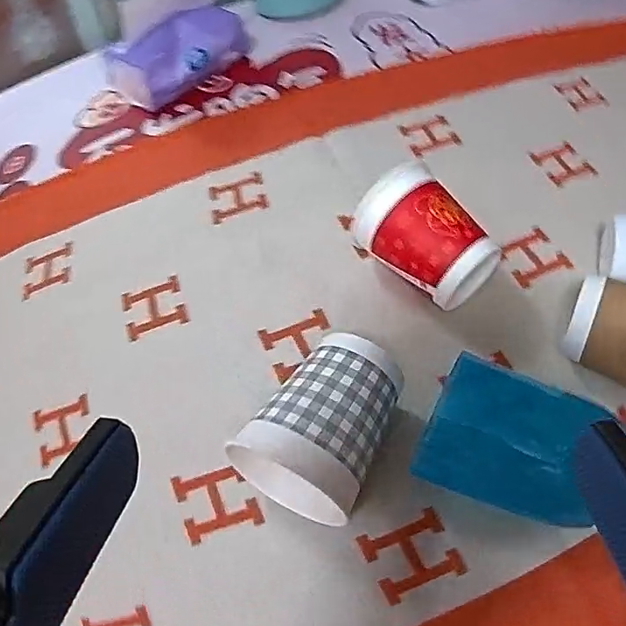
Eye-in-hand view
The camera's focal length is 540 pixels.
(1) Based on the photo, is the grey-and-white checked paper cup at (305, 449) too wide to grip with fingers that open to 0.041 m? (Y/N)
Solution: Y.
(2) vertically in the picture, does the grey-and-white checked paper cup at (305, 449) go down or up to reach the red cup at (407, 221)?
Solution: Up.
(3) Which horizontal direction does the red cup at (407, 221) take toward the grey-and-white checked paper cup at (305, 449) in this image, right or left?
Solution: Left.
